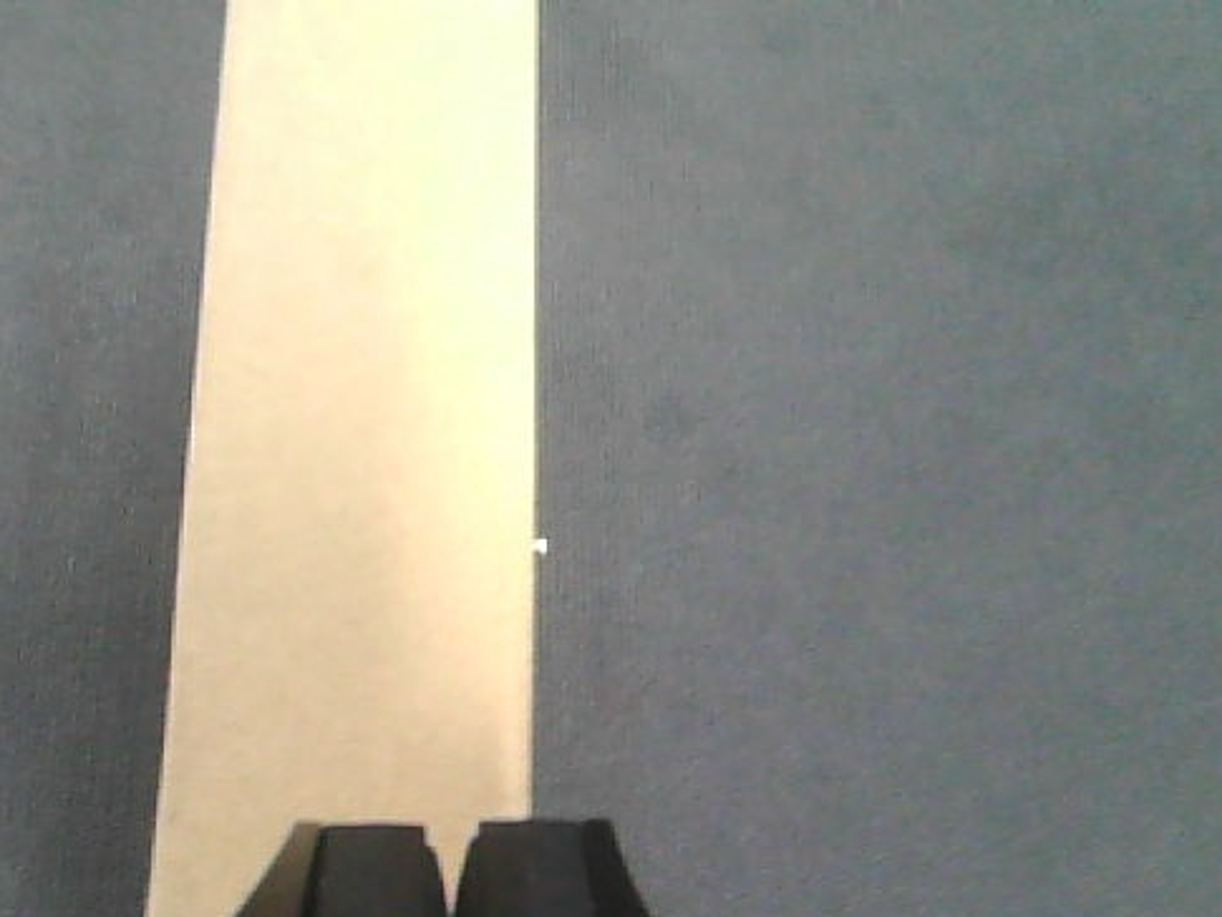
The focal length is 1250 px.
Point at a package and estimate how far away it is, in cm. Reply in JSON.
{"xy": [361, 454], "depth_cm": 18.4}
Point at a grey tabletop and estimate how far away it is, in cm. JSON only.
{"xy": [913, 505], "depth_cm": 36.5}
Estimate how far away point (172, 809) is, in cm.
16.9
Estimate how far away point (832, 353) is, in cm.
37.8
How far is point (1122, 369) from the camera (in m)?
0.380
